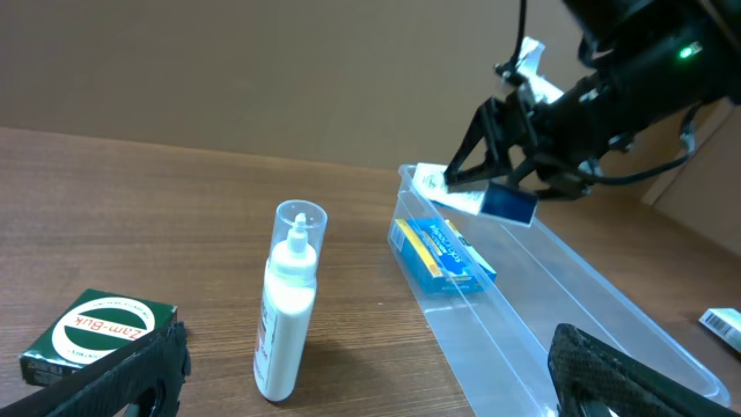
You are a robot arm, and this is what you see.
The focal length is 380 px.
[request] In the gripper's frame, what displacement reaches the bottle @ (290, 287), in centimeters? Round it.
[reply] 5 cm left; 6 cm down; 10 cm forward
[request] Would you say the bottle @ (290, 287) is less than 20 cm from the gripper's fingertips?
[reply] Yes
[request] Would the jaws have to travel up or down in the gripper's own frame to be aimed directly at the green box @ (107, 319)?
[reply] Down
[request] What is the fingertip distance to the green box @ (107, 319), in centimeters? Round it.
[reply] 24 cm
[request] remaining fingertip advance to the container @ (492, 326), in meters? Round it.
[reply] 0.14 m
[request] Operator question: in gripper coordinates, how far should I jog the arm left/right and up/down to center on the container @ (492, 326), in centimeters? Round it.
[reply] 9 cm right; 12 cm down
